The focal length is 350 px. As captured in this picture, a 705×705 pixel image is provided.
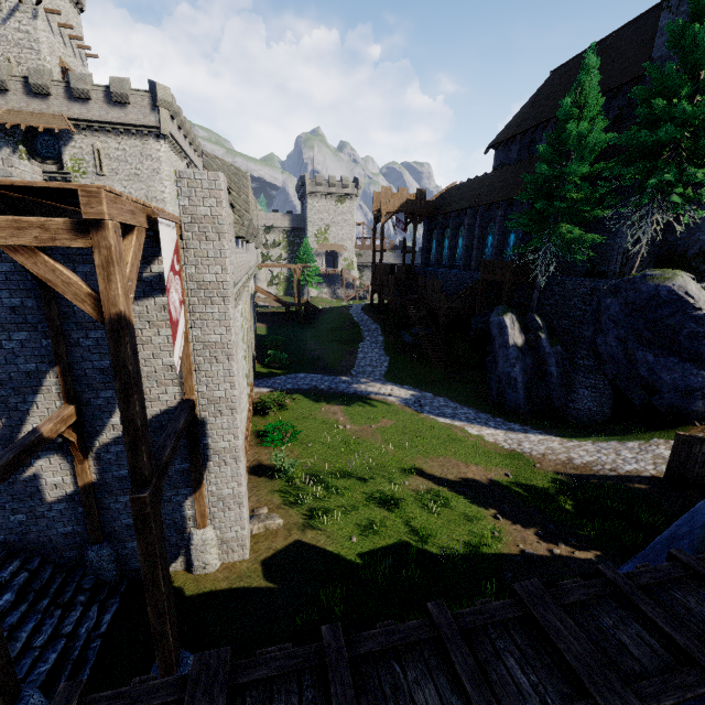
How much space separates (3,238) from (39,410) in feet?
19.3

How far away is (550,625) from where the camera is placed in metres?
3.18

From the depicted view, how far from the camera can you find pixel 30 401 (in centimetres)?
830

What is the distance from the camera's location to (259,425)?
1964 cm

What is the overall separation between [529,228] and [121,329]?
22996mm

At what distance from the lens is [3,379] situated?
8.05 meters

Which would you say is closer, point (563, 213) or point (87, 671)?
point (87, 671)

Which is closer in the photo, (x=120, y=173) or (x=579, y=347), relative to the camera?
(x=579, y=347)

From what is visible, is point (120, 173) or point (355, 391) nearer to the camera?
point (355, 391)

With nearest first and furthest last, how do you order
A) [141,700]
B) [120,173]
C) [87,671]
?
1. [141,700]
2. [87,671]
3. [120,173]

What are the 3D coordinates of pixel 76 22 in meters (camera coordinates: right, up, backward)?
(-31.07, 37.15, -39.69)

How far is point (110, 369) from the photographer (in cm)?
852

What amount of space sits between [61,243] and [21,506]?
828 centimetres

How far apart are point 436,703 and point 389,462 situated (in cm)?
1407

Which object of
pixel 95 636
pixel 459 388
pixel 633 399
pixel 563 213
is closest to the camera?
pixel 95 636

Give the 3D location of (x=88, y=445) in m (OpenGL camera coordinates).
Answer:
(-6.64, -2.34, -8.87)

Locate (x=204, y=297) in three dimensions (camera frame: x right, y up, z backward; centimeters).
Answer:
(-361, 133, -859)

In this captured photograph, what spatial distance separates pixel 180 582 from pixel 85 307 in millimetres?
8960

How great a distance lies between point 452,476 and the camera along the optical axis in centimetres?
1549

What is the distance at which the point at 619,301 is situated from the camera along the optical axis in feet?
56.3

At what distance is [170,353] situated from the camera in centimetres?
874

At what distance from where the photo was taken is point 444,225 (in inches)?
1539

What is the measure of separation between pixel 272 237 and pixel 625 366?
64.9 metres
